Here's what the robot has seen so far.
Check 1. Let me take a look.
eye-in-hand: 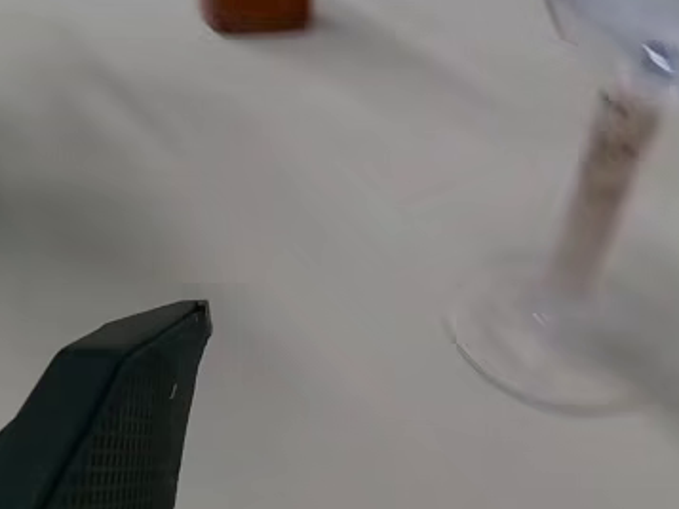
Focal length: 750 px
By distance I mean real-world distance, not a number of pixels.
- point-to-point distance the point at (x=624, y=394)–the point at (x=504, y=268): 6.1 centimetres
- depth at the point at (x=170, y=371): 8.8 centimetres
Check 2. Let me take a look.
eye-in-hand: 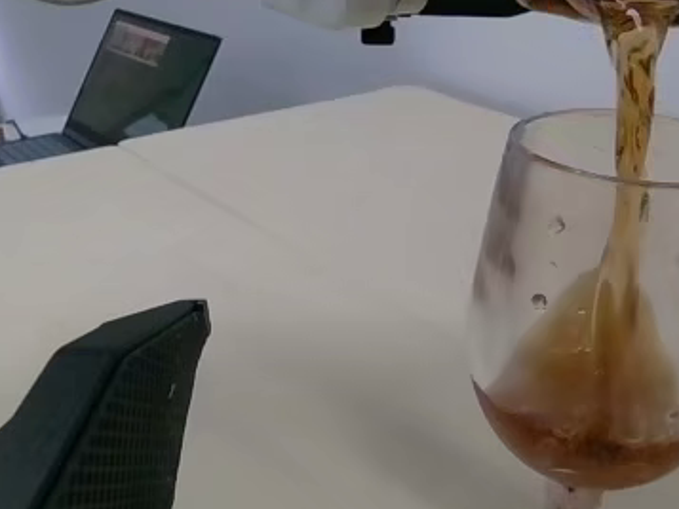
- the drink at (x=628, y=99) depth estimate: 18.5 centimetres
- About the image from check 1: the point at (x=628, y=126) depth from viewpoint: 18.8 centimetres
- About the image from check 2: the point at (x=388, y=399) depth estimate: 36.4 centimetres
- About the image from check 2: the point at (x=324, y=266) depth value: 50.0 centimetres
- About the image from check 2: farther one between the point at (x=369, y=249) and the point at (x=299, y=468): the point at (x=369, y=249)
